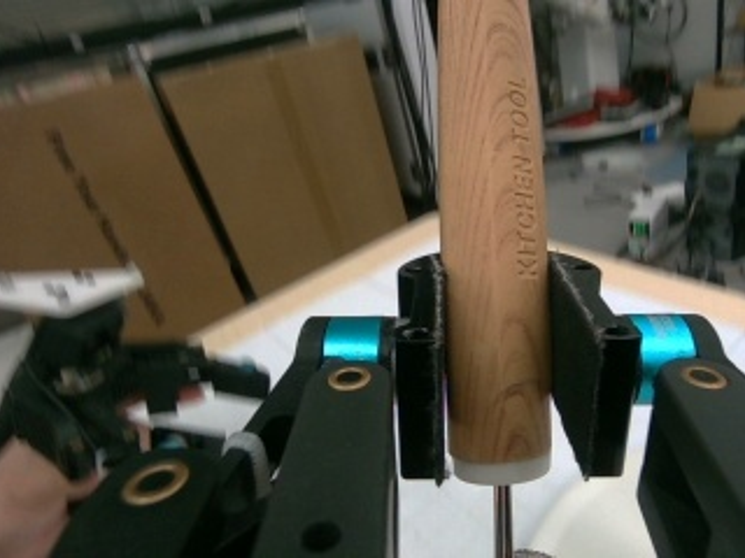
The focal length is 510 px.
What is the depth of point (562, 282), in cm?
8.5
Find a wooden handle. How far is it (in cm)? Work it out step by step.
Position in the image: (492, 180)
Endpoints: (443, 243), (546, 240)
Span in pixels = √((546 − 443)² + (243 − 240)²) = 103 px
Real span ≈ 1.8 cm
Depth = focal length × real span / span in pixels = 510 × 1.8 / 103 = 8.9 cm
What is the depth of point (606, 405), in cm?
7.2
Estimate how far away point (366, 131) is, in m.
1.968
